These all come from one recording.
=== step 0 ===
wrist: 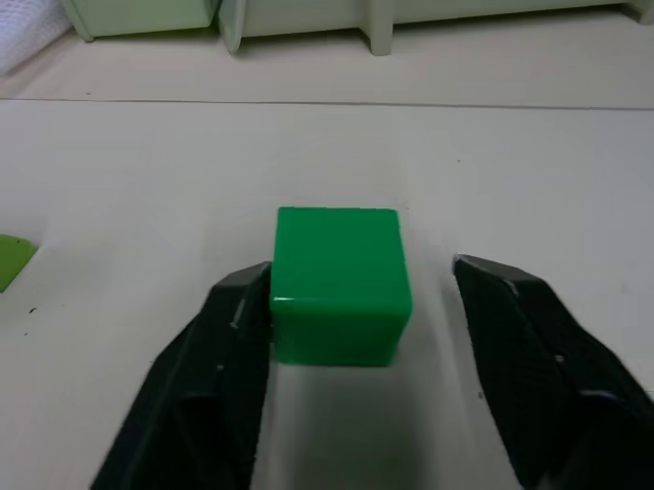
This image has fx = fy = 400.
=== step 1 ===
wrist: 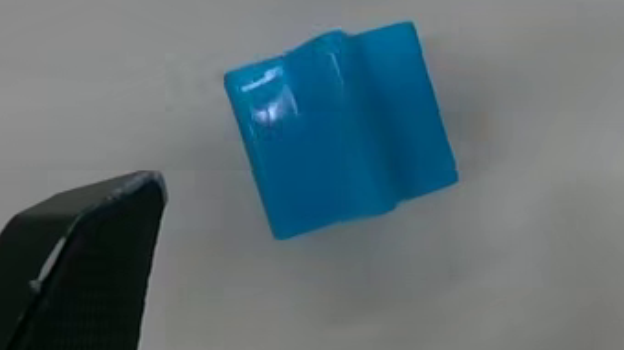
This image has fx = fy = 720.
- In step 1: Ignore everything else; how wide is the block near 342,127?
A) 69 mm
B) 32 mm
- B) 32 mm
